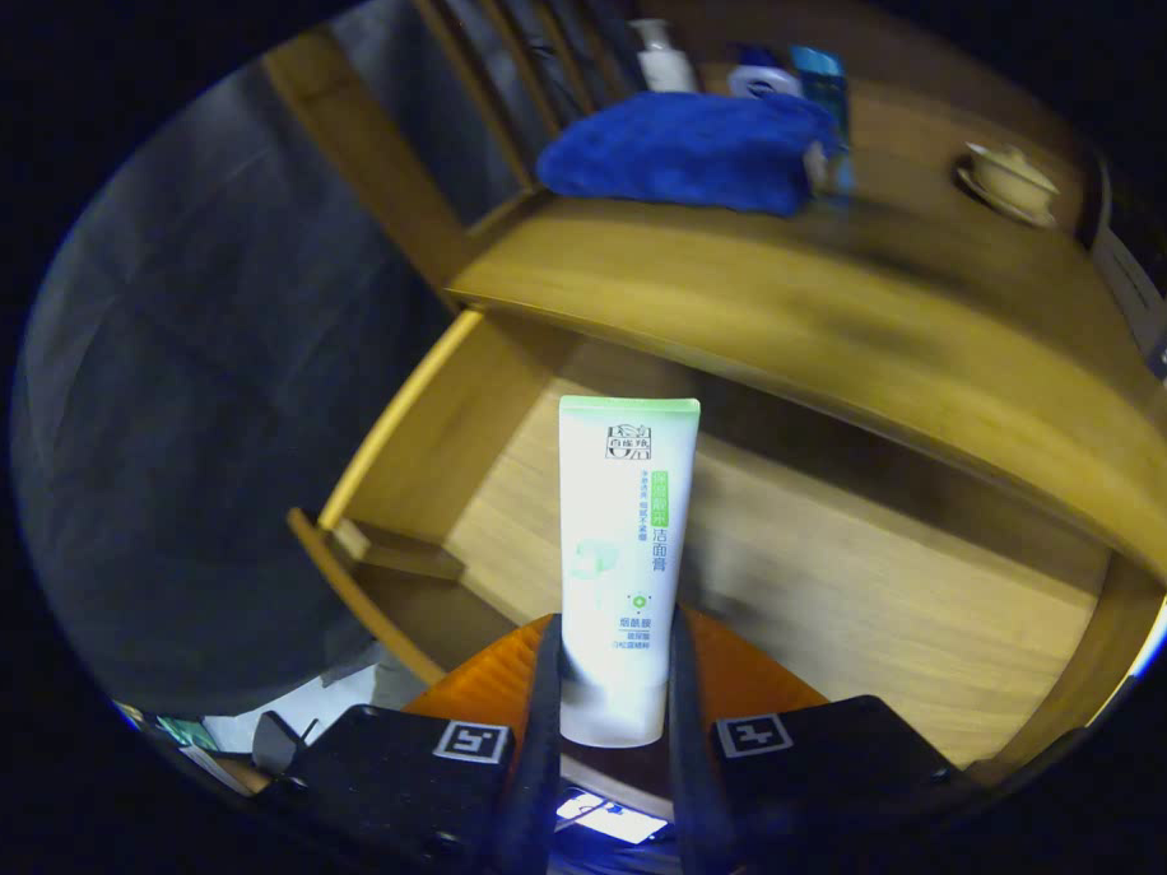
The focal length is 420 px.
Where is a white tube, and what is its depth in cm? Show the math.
Position in the image: (623, 434)
Endpoints: (563, 571), (677, 571)
Span in the image = 677 - 563 = 114 px
Real span ≈ 3.2 cm
Distance = focal length × real span / span in the image = 420 × 3.2 / 114 = 11.8 cm
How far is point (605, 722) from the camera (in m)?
0.109
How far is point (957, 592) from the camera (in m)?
0.182
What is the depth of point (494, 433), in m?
0.292
